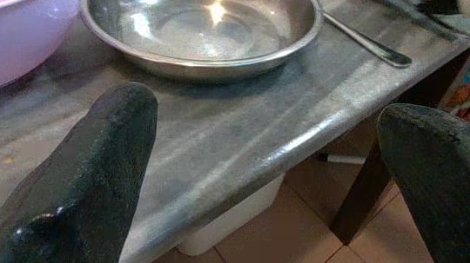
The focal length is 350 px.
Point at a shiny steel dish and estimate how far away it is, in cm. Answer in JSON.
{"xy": [198, 18], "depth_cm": 25.9}
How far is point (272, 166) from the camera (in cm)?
17.4
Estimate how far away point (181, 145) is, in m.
0.175
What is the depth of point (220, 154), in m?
0.174
